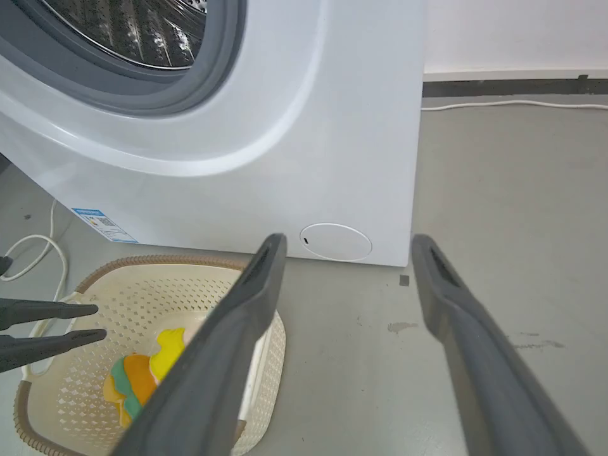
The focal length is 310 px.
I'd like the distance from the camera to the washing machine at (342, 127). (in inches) 11.6 in
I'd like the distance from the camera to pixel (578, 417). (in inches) 13.8 in
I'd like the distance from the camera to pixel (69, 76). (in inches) 14.6 in
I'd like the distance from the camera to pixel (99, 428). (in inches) 15.9 in
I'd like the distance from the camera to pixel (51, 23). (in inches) 15.2 in
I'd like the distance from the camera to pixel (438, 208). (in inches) 22.8 in
